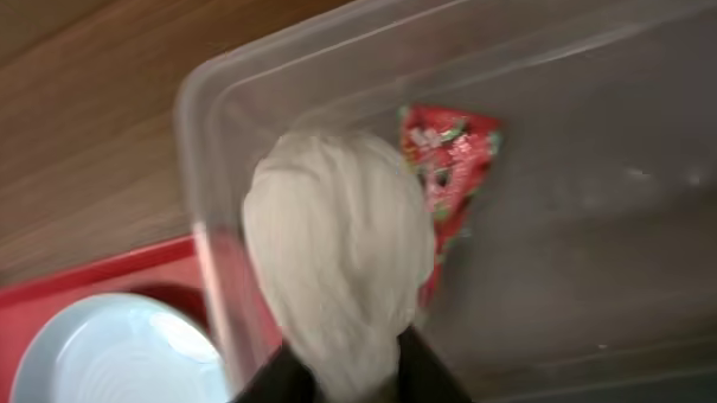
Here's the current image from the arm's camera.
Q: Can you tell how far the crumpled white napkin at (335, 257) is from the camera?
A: Approximately 7.8 cm
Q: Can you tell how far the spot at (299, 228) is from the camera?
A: Approximately 7.9 cm
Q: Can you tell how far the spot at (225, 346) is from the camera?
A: Approximately 14.5 cm
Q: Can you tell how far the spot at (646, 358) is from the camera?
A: Approximately 20.4 cm
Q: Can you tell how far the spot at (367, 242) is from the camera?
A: Approximately 8.1 cm
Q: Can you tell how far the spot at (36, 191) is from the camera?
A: Approximately 29.6 cm
